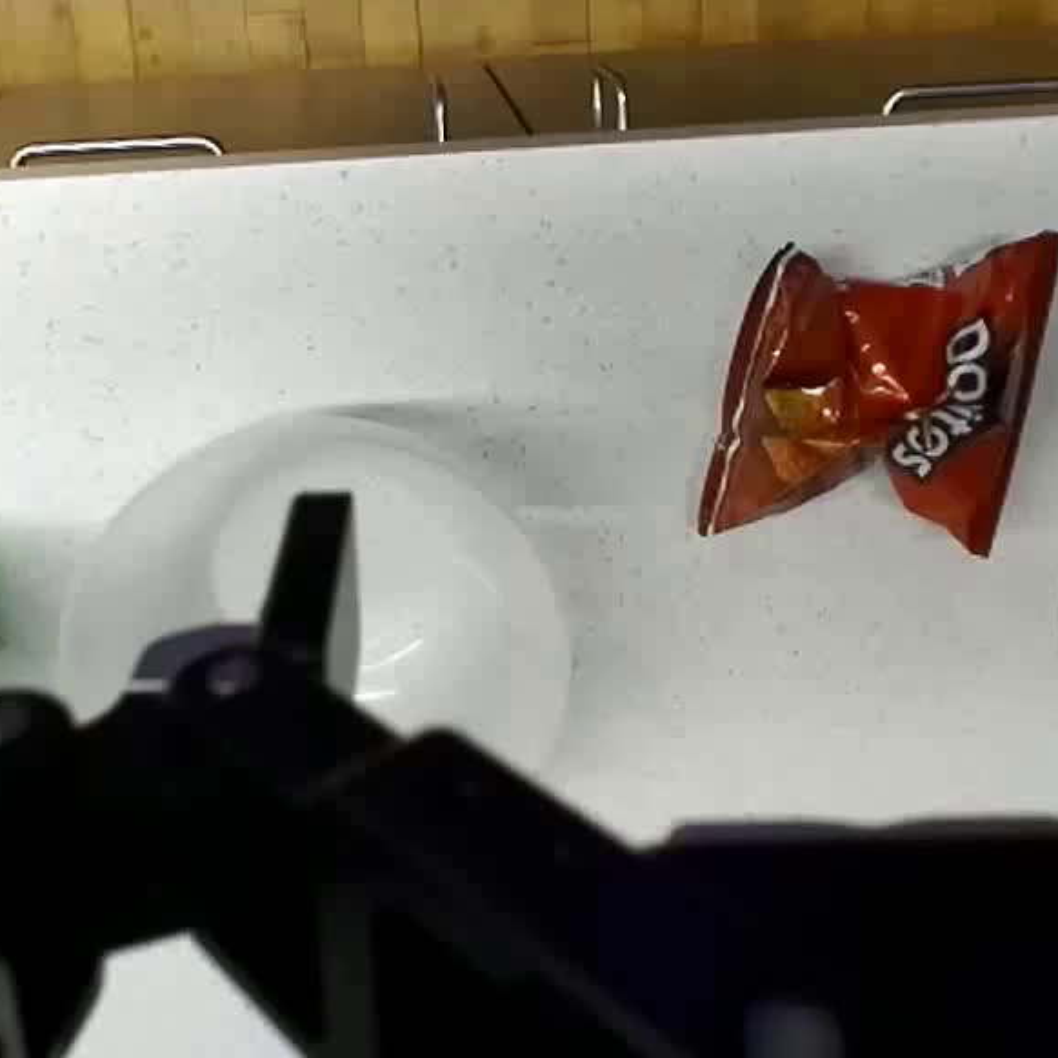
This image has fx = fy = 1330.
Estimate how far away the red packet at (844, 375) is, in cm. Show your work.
Real span ≈ 11.3 cm
Edge pixels: (734, 352), (1023, 414)
Span in the image = sqrt((1023 - 734)^2 + (414 - 352)^2) = 296 px
Depth = focal length * real span / span in the image = 1330 * 11.3 / 296 = 50.8 cm
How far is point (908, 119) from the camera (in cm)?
55.5
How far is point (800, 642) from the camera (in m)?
0.629
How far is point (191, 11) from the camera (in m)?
1.278
